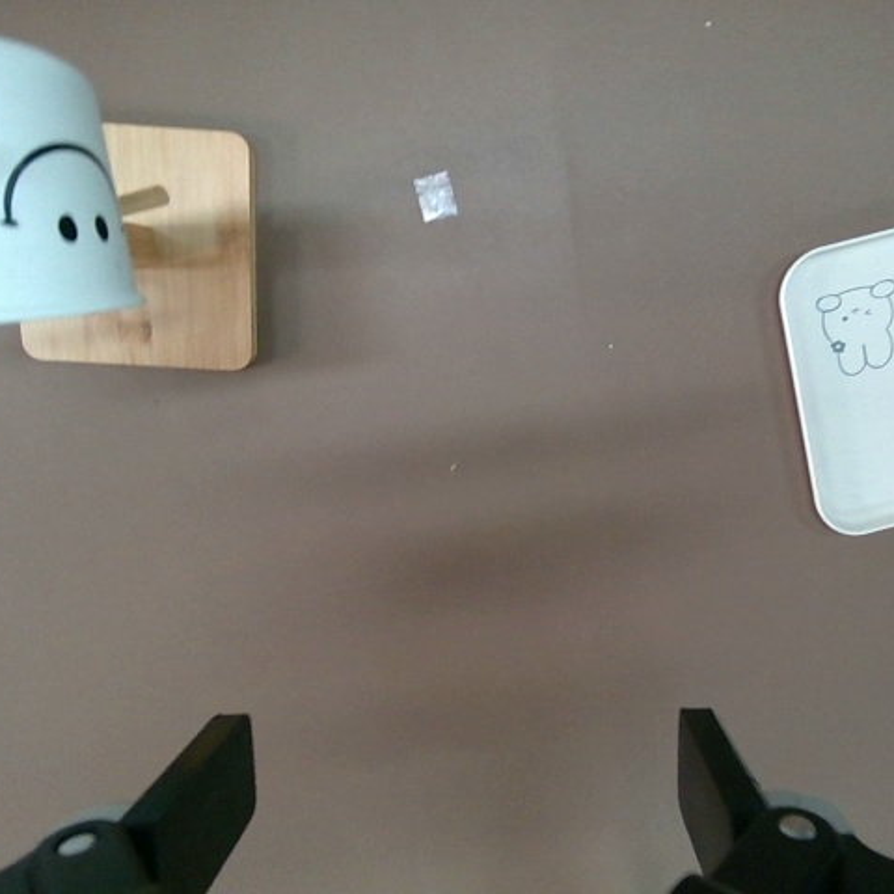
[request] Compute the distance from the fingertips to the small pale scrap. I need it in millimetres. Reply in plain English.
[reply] The gap is 412 millimeters.
